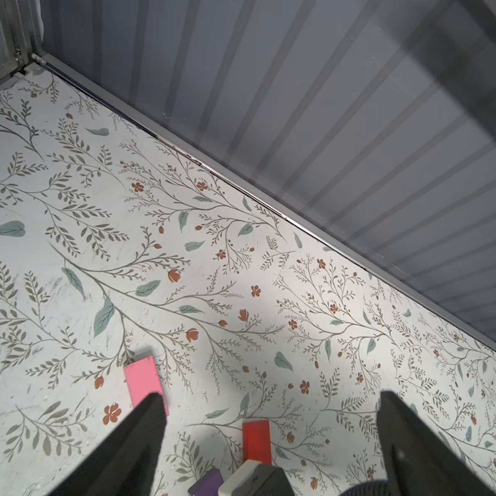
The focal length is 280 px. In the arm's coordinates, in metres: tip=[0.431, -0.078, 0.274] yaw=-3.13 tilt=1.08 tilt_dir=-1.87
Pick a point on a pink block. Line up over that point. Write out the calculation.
Pink block: pixel (141, 373)
Spot straight below the gripper: (145, 416)
Offset right in the picture ≈ -0.014 m
Offset up in the picture ≈ 0.036 m
Picture right, in the arm's axes = (cos(yaw), sin(yaw)) = (cos(-3.13), sin(-3.13)) = (-1.000, -0.012)
Picture up, in the arm's axes = (-sin(yaw), cos(yaw)) = (0.012, -1.000)
Move = offset right × picture right + offset up × picture up = -0.014 × (-1.000, -0.012) + 0.036 × (0.012, -1.000) = (0.014, -0.036) m
Goal = tip + move = (0.431, -0.078) + (0.014, -0.036) = (0.445, -0.114) m
Length of the move = √(0.014² + (-0.036)²) = 0.039 m
Lined up before moving (within 0.02 m)? 0.039 ≥ 0.02, so no
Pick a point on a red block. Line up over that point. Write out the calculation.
Red block: pixel (257, 448)
Spot straight below the gripper: (145, 416)
Offset right in the picture ≈ 0.122 m
Offset up in the picture ≈ -0.029 m
Picture right, in the arm's axes = (cos(yaw), sin(yaw)) = (cos(-3.13), sin(-3.13)) = (-1.000, -0.012)
Picture up, in the arm's axes = (-sin(yaw), cos(yaw)) = (0.012, -1.000)
Move = offset right × picture right + offset up × picture up = 0.122 × (-1.000, -0.012) + (-0.029) × (0.012, -1.000) = (-0.122, 0.028) m
Goal = tip + move = (0.431, -0.078) + (-0.122, 0.028) = (0.309, -0.050) m
Length of the move = √((-0.122)² + 0.028²) = 0.125 m
Lined up before moving (within 0.02 m)? 0.125 ≥ 0.02, so no
